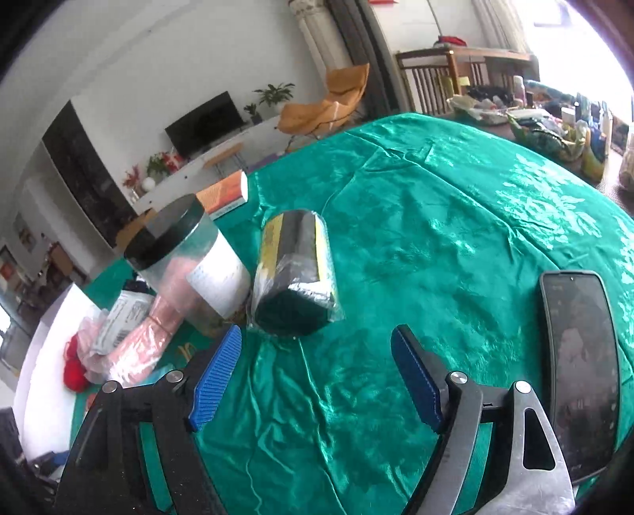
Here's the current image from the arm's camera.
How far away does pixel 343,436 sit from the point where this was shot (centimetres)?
About 12.3 cm
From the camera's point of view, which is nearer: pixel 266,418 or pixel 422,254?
Pixel 266,418
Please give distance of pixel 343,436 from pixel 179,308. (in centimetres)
About 16.8 cm
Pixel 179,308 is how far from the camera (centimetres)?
About 19.2 cm
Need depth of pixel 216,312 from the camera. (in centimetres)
About 20.0 cm
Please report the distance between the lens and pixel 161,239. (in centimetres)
About 15.0 cm
